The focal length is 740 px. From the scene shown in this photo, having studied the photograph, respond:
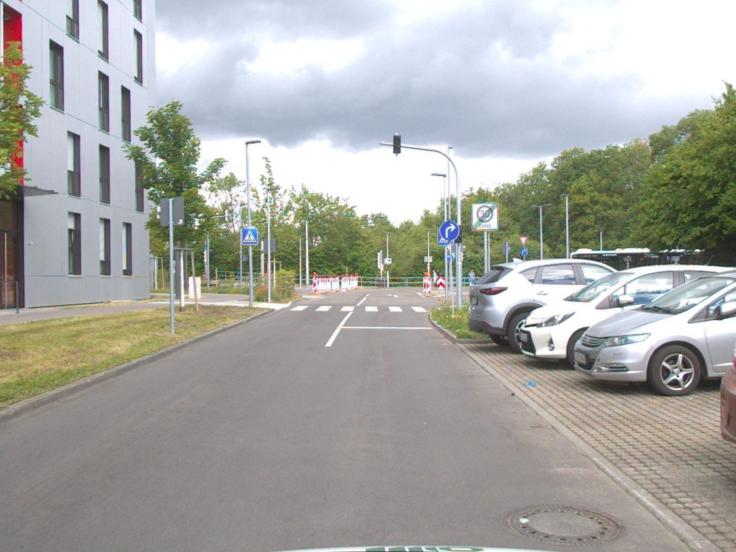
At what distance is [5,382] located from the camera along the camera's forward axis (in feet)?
31.5

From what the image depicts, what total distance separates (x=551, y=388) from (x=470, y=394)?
1107 millimetres

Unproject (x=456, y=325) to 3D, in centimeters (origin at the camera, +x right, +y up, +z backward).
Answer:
(220, -118, -1845)

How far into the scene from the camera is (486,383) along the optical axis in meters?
10.2

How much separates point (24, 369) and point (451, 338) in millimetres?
9618

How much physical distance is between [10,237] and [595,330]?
19913 millimetres

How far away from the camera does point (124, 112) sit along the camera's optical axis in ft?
109

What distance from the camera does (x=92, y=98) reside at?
29.2 metres

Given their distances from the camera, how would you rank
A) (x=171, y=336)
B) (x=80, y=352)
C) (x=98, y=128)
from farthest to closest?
(x=98, y=128) > (x=171, y=336) > (x=80, y=352)

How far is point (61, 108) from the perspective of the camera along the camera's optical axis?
2721cm

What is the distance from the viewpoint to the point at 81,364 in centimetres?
1150

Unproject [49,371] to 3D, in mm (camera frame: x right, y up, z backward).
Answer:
(-4549, -1307, -10727)

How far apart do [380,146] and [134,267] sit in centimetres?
1363

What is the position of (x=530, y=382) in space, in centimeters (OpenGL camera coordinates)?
(221, -139, -1006)

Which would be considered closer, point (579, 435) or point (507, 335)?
point (579, 435)

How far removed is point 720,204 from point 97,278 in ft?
74.1

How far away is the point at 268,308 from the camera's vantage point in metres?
30.4

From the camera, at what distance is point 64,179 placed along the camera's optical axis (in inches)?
1058

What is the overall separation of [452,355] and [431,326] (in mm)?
7792

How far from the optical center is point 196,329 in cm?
1842

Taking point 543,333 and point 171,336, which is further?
point 171,336

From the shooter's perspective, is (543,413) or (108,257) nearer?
(543,413)

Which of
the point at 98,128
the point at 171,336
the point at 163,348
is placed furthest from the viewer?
the point at 98,128
